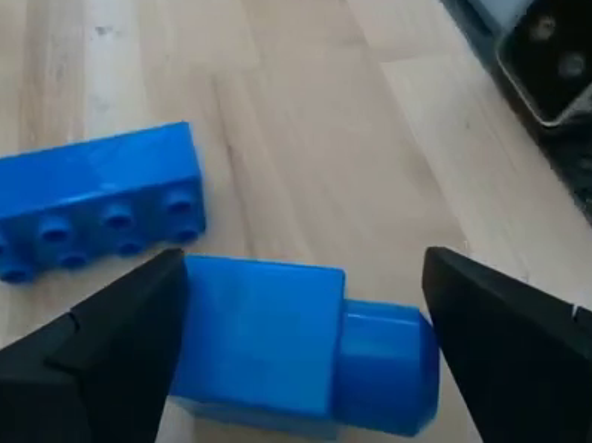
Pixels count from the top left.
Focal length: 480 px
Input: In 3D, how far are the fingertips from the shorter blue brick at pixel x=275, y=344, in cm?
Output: 2.0
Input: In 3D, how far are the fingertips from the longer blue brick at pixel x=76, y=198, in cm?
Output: 5.7
